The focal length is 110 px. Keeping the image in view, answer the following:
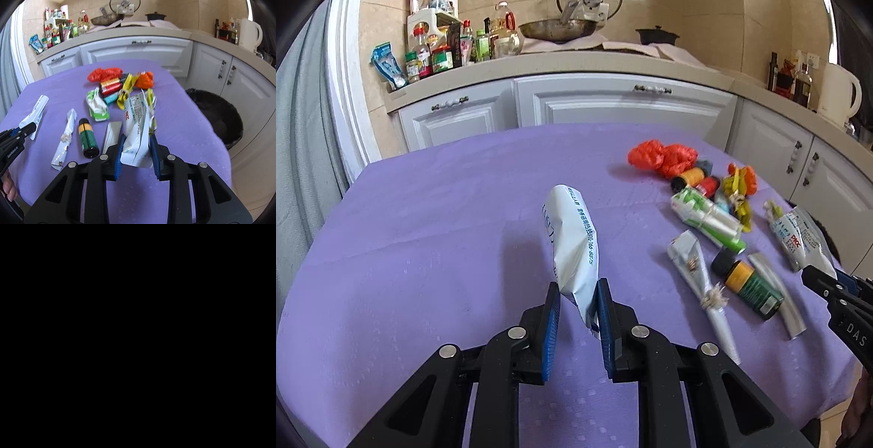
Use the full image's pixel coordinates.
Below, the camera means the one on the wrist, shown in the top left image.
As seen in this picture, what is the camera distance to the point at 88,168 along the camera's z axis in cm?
6.6

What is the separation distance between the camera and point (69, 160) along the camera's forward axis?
0.404 ft

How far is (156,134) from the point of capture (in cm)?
15.9

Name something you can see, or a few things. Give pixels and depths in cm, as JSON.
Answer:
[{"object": "twisted white wrapper", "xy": [66, 134], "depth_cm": 14.3}, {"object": "green bottle", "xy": [86, 135], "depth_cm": 13.4}, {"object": "red bag", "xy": [103, 75], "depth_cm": 26.6}, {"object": "orange bag", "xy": [145, 79], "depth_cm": 23.0}, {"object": "blurred yellow-green wrapper", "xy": [152, 105], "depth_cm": 18.6}, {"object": "black-lined bin", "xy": [224, 110], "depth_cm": 34.4}]

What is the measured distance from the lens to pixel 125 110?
147 millimetres

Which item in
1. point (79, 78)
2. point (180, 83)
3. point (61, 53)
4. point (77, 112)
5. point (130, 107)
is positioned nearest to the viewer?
point (130, 107)

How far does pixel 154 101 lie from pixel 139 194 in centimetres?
15.4

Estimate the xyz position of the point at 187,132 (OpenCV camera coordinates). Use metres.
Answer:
(0.078, 0.035, 0.156)

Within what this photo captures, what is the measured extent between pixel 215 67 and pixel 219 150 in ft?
1.978

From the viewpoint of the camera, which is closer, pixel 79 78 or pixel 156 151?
pixel 156 151

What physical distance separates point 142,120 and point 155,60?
0.669 meters

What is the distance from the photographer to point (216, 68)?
19.11 inches

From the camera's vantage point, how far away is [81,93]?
0.848ft

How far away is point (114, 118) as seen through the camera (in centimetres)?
18.8

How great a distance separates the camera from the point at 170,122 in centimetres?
17.4

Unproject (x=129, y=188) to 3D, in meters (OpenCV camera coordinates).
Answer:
(-0.010, 0.092, 0.101)

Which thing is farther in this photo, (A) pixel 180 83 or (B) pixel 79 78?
(A) pixel 180 83

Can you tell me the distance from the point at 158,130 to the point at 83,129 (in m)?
0.117
